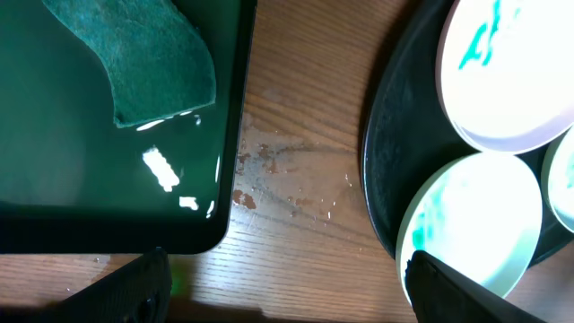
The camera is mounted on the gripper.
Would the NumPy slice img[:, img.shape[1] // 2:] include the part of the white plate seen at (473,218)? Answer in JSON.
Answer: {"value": "yes"}
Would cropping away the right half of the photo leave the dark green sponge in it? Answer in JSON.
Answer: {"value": "yes"}
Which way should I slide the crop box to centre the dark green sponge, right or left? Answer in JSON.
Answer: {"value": "left"}
